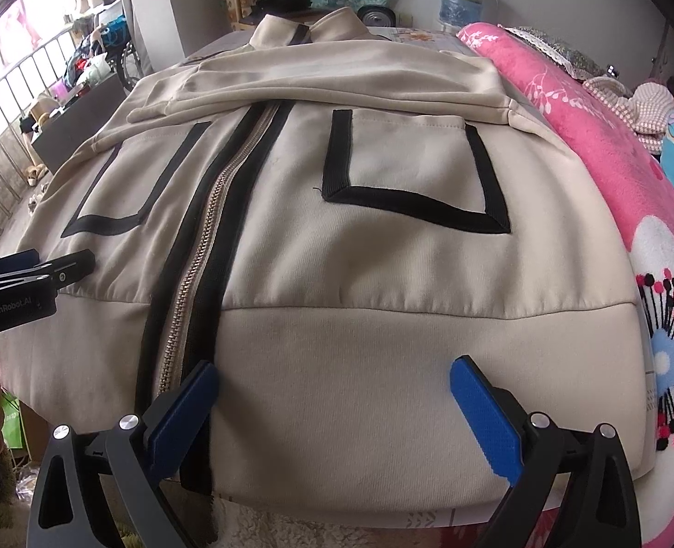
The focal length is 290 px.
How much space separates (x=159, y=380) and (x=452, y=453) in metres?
0.130

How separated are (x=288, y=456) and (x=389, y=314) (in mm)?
74

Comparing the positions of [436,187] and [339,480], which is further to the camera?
[436,187]

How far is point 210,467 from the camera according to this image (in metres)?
0.091

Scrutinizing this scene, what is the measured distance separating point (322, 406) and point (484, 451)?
64 millimetres

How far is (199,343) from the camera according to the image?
0.374 ft

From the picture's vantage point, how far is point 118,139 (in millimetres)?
217

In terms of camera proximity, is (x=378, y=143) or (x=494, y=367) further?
(x=378, y=143)

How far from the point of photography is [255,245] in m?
0.135

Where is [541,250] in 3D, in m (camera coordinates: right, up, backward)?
(0.116, 0.015, -0.131)

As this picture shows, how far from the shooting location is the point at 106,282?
0.424 feet

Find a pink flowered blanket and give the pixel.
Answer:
[637, 173]

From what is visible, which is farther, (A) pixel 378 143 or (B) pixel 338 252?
(A) pixel 378 143

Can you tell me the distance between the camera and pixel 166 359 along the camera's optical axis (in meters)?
0.108

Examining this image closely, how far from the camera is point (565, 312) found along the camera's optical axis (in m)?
0.107

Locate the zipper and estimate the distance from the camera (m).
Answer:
(197, 274), 0.132 m

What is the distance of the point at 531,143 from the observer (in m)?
0.186

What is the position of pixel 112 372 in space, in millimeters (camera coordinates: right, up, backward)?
(-115, -50, -106)
